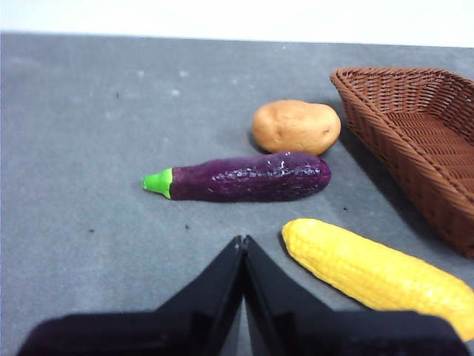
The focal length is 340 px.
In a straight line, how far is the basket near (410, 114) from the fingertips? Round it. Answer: about 43 cm
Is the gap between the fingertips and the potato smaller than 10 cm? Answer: nope
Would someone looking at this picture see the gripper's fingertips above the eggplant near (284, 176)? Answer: nope
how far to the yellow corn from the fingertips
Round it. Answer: about 13 cm
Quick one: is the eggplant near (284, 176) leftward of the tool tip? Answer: nope
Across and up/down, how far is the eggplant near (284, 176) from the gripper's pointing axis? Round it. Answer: right 4 cm and down 3 cm
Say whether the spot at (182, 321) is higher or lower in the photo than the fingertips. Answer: lower
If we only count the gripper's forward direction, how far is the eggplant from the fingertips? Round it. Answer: about 16 cm
